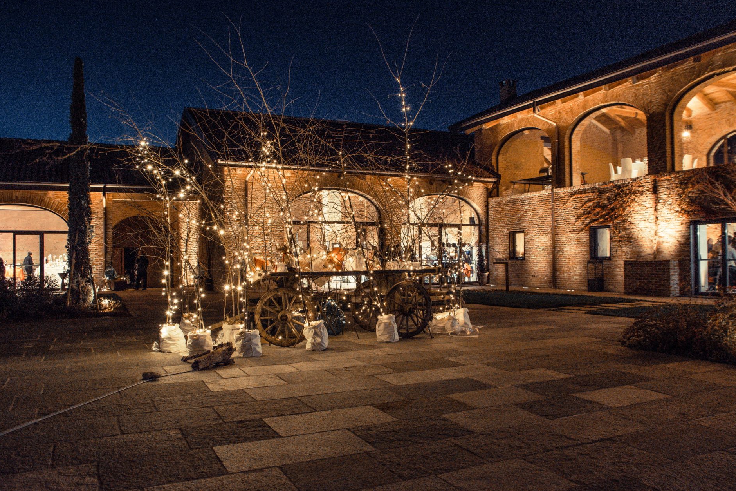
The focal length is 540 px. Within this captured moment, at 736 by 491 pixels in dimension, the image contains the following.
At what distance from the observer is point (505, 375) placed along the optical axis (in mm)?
4788

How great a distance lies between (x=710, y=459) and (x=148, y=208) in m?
18.3

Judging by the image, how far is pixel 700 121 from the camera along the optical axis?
692 inches

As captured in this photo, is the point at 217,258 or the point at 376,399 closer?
the point at 376,399

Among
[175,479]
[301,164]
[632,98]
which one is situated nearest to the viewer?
[175,479]

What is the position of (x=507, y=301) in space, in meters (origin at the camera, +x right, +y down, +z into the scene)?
(3.05, 1.23, 11.91)

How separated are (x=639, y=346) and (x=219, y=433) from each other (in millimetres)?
4756

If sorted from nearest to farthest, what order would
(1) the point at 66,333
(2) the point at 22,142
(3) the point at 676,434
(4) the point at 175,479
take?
(4) the point at 175,479, (3) the point at 676,434, (1) the point at 66,333, (2) the point at 22,142

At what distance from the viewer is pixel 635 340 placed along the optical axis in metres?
6.00

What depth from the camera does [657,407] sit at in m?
3.79

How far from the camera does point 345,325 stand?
27.8 ft

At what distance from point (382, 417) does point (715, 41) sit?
12.8m

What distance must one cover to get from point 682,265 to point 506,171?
7419 millimetres

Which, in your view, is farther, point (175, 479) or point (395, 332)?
point (395, 332)

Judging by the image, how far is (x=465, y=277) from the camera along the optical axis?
1832cm

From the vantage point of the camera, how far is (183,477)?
2612 millimetres

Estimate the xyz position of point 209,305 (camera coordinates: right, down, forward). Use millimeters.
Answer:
(-3279, 1229, 11236)

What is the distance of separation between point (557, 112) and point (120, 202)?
46.6 feet

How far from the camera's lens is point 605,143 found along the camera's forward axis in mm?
20231

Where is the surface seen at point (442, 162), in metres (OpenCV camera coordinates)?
(2.53, -2.79, 18.36)

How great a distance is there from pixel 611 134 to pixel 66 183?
18.7m

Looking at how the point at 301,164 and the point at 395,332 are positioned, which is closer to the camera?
the point at 395,332

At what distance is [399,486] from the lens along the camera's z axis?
2.53 meters
